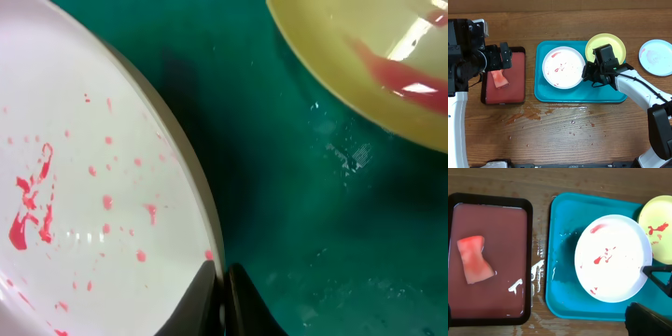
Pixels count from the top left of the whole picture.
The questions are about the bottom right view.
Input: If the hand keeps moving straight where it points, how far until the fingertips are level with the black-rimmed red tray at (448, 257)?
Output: 26.9 cm in the pointing direction.
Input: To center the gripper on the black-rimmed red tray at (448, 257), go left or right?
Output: That's left.
